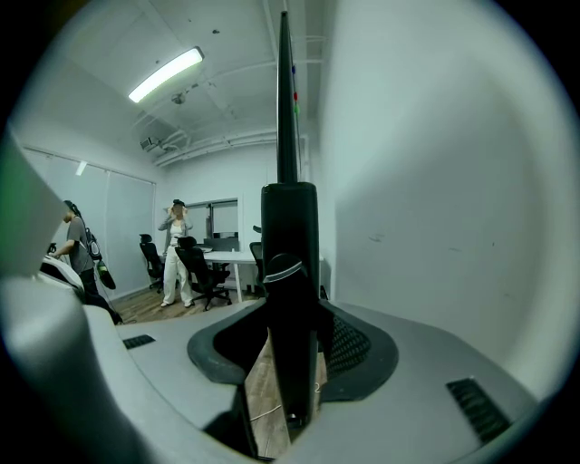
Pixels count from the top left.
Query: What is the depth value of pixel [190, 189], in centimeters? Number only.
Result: 260
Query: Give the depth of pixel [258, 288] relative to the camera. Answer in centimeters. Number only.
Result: 240
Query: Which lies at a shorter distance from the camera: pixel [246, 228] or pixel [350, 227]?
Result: pixel [350, 227]
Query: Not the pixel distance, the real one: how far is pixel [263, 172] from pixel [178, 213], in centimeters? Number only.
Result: 165
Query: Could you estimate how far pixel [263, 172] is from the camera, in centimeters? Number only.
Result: 244
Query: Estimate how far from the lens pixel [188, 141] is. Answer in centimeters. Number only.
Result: 216
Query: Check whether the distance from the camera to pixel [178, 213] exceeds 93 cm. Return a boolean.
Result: true
